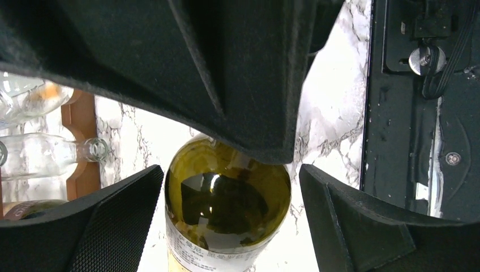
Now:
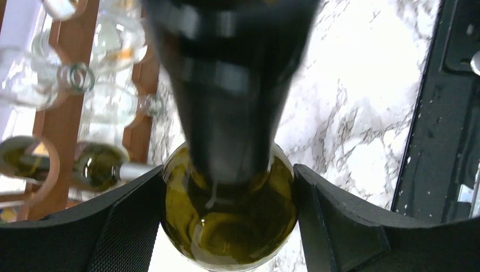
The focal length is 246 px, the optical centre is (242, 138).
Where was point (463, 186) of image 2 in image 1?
[418, 184]
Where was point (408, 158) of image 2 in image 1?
[366, 165]
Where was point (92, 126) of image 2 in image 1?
[31, 178]
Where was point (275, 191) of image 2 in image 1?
moved
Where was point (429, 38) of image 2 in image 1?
[367, 39]
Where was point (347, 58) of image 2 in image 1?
hidden
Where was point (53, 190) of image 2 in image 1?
out of view
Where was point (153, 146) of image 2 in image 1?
hidden
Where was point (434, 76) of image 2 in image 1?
[378, 78]
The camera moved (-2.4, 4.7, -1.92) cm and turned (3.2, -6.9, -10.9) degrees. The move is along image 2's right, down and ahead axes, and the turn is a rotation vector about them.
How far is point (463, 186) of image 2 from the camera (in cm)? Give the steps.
In image 1: (418, 184)
Lens distortion: small
Corrected for the turn = (418, 184) rotated by (-3.2, 6.9, 10.9) degrees = (455, 243)
Disparity in y = 243 − 186 = 57 px
Pixels from centre = 243 − 138 = 105 px
Depth = (focal length × move down − pixels from centre × move ahead) / disparity = (246 × 4.7 − 105 × (-1.92)) / 57 = (1156.2 − (-201.6)) / 57 = 1357.8 / 57 = 23.8 cm
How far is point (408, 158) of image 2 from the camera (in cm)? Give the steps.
In image 1: (366, 165)
Lens distortion: small
Corrected for the turn = (366, 165) rotated by (-3.2, 6.9, 10.9) degrees = (398, 209)
Disparity in y = 209 − 158 = 51 px
Pixels from centre = 209 − 138 = 71 px
Depth = (focal length × move down − pixels from centre × move ahead) / disparity = (246 × 4.7 − 71 × (-1.92)) / 51 = (1156.2 − (-136.32)) / 51 = 1292.52 / 51 = 25.3 cm
